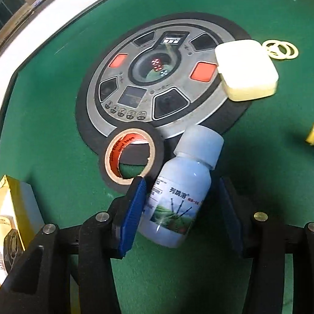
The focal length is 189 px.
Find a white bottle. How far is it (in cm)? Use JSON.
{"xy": [182, 191], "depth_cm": 10.3}
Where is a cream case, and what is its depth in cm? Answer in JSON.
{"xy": [247, 73], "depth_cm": 13.9}
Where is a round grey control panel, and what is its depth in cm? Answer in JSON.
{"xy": [157, 84], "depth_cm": 18.8}
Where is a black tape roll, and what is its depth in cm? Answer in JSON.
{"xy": [132, 157], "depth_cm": 15.4}
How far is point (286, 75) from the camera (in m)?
0.15
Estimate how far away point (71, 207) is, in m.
0.16
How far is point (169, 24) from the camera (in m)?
0.24
